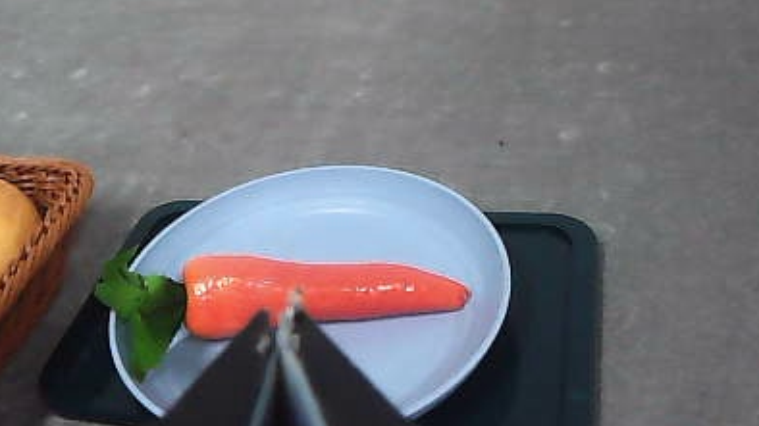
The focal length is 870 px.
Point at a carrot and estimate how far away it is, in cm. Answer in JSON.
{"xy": [232, 288], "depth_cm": 40.8}
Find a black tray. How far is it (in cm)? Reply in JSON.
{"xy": [523, 413], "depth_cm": 36.7}
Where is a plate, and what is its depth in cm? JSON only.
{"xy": [334, 211], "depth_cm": 48.1}
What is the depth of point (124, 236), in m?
0.524
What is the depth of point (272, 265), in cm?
41.8
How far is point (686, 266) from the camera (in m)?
0.422
